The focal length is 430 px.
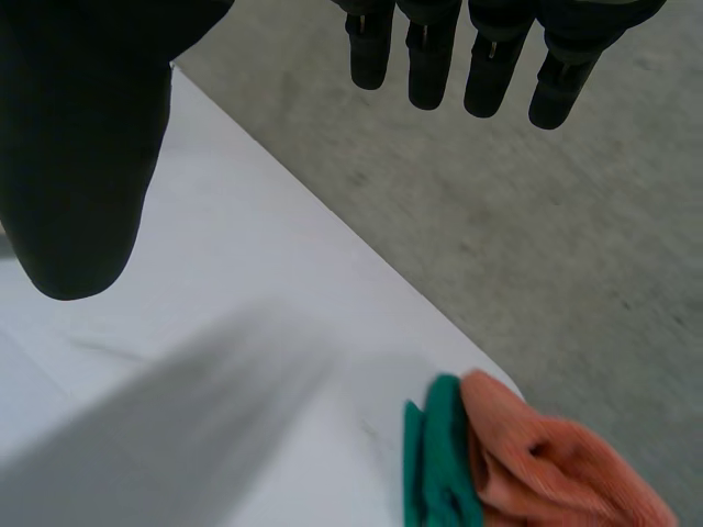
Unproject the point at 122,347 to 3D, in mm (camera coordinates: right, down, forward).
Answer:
(-140, 54, 267)

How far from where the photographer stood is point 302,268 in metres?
0.50

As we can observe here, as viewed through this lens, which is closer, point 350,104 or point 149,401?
point 149,401

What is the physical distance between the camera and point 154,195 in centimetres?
40.5

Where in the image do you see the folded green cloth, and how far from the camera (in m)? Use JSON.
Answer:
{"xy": [434, 471], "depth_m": 0.323}

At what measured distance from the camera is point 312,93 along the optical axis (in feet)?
2.29

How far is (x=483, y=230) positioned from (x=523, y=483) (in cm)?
45.3

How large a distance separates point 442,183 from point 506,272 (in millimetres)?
175

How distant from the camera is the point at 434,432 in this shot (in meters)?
0.38

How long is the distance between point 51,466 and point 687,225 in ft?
2.45

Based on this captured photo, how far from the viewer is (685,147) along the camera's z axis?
22.76 inches

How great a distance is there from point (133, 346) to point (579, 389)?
0.69 meters

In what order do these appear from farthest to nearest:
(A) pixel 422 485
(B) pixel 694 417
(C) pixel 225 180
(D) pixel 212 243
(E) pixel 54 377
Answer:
(B) pixel 694 417 > (C) pixel 225 180 > (D) pixel 212 243 > (A) pixel 422 485 > (E) pixel 54 377

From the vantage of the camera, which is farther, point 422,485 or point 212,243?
point 212,243

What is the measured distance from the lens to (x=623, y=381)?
2.222 feet

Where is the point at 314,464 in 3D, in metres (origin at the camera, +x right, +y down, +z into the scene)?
(-0.023, 0.143, 0.301)

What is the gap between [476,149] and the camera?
0.65 metres

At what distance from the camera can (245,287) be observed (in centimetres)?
39.8
